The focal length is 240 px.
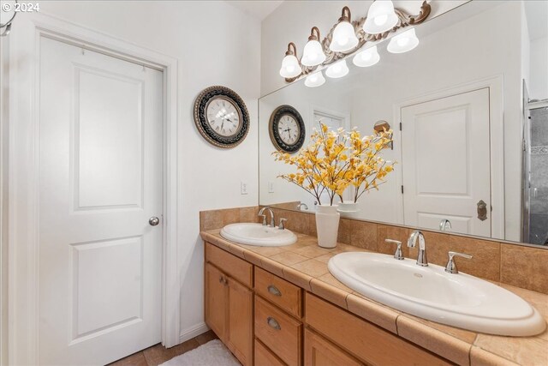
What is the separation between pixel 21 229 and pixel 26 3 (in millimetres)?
1187

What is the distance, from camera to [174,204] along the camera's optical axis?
1703 mm

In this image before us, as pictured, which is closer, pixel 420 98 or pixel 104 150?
pixel 420 98

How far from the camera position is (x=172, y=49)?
173 centimetres

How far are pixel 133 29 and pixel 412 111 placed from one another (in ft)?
5.91

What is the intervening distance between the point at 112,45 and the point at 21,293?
1496mm

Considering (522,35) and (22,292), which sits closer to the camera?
(522,35)

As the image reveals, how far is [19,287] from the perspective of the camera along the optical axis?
1247mm

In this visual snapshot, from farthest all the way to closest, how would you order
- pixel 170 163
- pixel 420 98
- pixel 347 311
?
pixel 170 163
pixel 420 98
pixel 347 311

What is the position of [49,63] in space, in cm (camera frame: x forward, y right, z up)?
(136, -128, 68)

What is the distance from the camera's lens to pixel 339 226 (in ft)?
4.97

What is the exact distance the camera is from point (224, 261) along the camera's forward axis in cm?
158

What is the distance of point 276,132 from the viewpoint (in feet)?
6.80

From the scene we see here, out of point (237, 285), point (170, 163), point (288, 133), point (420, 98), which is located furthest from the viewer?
point (288, 133)

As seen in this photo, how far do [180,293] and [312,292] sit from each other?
4.01 feet

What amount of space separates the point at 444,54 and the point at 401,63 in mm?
198

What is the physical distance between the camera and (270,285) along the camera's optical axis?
1198mm

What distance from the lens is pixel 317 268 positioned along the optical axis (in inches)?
42.5

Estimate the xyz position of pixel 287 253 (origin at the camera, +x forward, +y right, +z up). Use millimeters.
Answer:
(1308, 73, -386)

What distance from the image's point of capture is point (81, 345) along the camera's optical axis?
1.48 metres

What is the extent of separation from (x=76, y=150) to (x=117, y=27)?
818mm

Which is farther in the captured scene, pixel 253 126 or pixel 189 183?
pixel 253 126

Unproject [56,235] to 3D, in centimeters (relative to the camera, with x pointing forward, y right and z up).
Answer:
(139, -128, -31)
